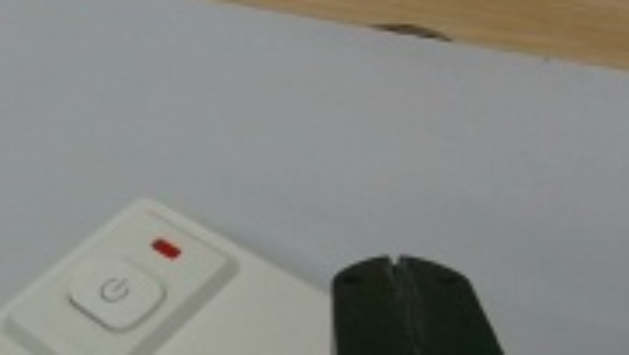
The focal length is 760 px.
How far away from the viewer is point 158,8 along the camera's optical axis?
27.0 cm

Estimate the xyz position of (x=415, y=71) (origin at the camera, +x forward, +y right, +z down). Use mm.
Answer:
(236, 31, -32)

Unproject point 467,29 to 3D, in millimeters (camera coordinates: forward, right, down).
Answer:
(291, 58, -55)

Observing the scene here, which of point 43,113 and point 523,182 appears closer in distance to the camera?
point 523,182

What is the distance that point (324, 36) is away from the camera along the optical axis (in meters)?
0.253

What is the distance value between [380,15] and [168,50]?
0.298ft

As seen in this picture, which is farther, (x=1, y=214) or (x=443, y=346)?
(x=1, y=214)

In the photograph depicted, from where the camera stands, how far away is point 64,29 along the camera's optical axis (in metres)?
0.264

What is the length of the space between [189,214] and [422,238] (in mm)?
60

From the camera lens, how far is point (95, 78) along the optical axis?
24.1 centimetres

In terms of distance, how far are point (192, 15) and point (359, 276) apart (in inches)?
7.09

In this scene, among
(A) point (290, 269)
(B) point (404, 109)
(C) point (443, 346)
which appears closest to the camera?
(C) point (443, 346)

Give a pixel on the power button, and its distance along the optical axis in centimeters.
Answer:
(119, 294), 14.2 centimeters

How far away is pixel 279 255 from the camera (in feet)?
0.597

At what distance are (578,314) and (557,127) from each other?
0.217 ft

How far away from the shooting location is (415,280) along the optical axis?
0.106 m

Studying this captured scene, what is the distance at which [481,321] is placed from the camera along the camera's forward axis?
8.9 centimetres

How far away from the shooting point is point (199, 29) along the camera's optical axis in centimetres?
26.0

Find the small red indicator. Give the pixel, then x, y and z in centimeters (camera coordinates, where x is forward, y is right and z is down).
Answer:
[168,248], at (15.1, -2.9, 1.4)
